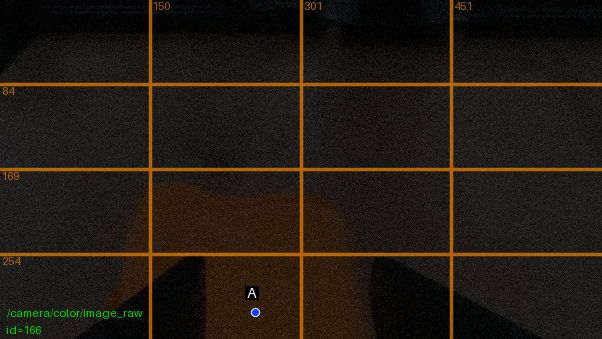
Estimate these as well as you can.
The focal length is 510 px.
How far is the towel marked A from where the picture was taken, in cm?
23
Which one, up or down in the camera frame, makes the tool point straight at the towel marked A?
down
